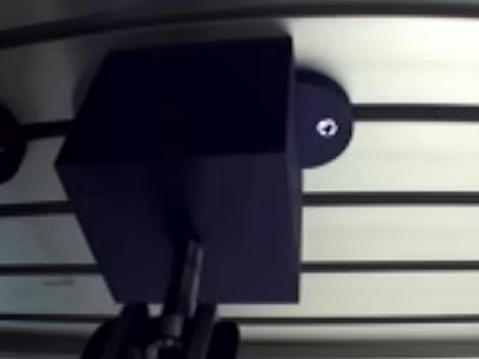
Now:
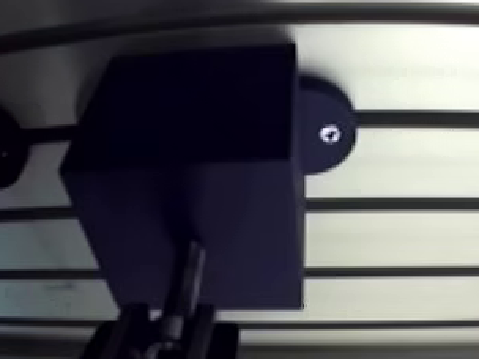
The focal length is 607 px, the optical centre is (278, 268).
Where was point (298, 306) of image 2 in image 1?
[296, 300]
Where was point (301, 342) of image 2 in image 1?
[300, 337]
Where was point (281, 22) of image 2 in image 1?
[279, 16]
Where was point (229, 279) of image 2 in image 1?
[227, 275]
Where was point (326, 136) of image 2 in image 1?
[323, 129]
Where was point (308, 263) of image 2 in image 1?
[305, 257]
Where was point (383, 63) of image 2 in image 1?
[380, 57]
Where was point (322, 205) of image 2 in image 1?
[319, 199]
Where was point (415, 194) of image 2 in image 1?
[413, 188]
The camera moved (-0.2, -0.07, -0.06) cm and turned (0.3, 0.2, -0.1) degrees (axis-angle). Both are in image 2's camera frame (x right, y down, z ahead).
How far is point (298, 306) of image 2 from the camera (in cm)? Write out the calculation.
Match in image 1: (296, 300)
Lens distortion: small
Without the rotation = (296, 300) rotated by (-0.3, -0.2, 0.1) degrees = (294, 303)
Parallax in x = 294 − 298 = -4 px, too small to triangulate
Depth by eye ≈ 22.9 cm
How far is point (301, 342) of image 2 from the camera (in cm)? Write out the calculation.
Match in image 1: (300, 337)
Lens distortion: small
Without the rotation = (300, 337) rotated by (-0.3, -0.2, 0.1) degrees = (298, 340)
Parallax in x = 298 − 301 = -3 px, too small to triangulate
Depth by eye ≈ 37.8 cm
